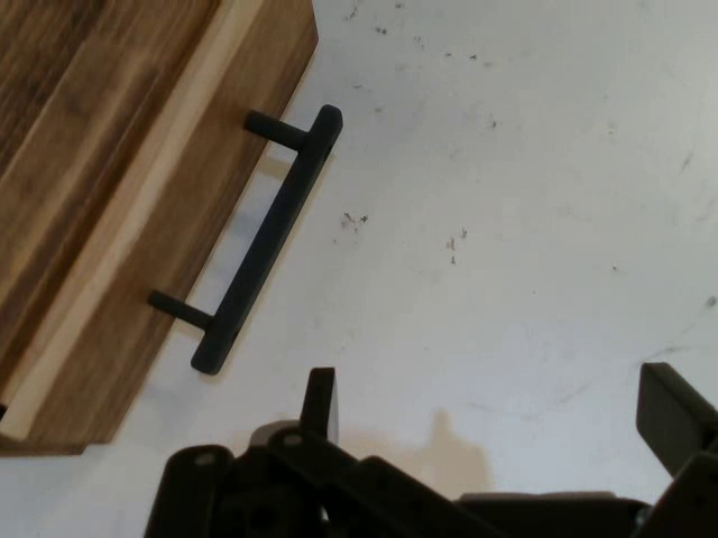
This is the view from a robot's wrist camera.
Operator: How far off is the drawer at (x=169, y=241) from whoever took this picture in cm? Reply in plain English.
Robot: The drawer at (x=169, y=241) sits about 39.9 centimeters away.
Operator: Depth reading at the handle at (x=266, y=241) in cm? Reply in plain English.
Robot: 40.5 centimeters or so.
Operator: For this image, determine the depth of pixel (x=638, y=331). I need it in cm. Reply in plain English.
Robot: Pixel (x=638, y=331) sits about 44.3 centimeters away.
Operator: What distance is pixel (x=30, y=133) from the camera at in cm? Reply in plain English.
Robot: The camera is 35.6 centimeters from pixel (x=30, y=133).
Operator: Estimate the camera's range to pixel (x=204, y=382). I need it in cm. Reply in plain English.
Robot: It's 45.6 centimeters away.
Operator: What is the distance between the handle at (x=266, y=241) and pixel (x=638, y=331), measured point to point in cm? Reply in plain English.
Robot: The distance is about 24.6 centimeters.
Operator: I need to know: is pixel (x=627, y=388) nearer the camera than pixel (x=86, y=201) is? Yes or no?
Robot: No.
